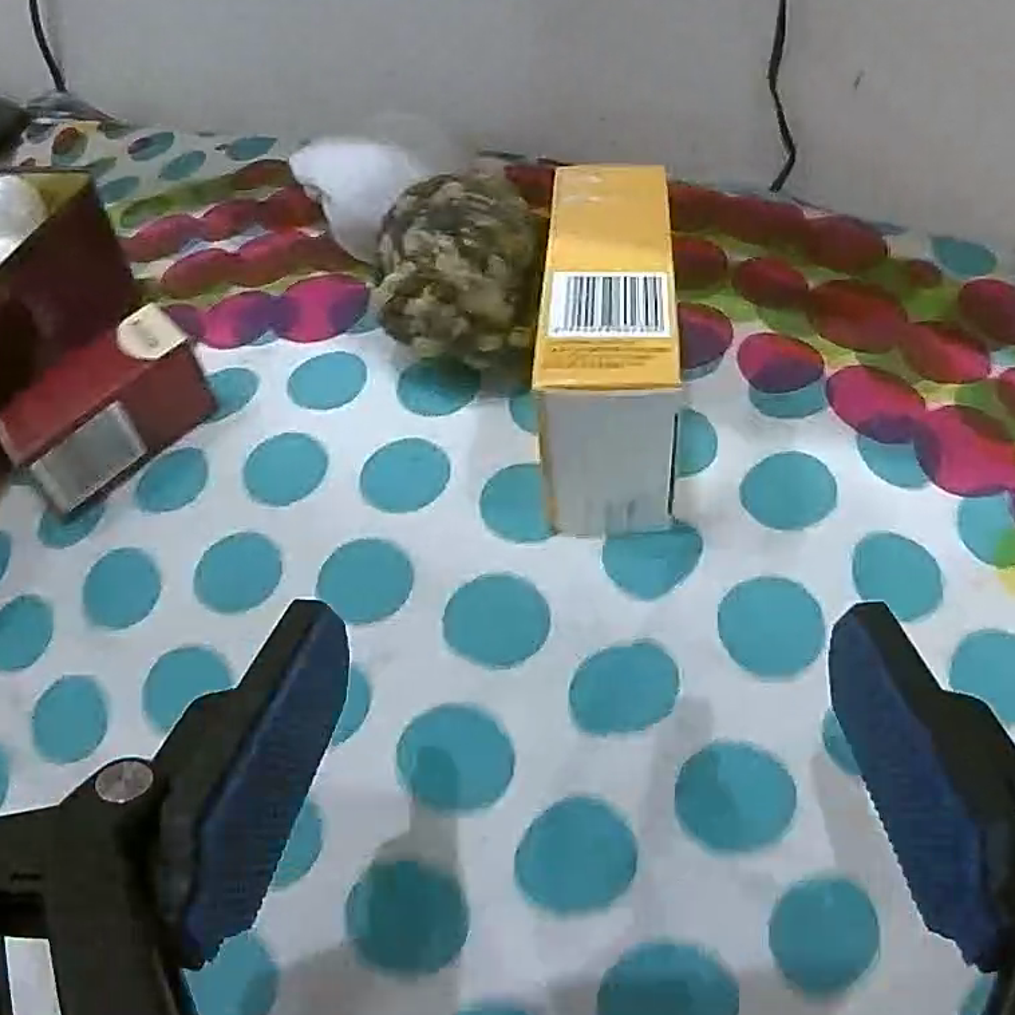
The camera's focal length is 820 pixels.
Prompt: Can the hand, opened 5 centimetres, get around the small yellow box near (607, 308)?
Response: yes

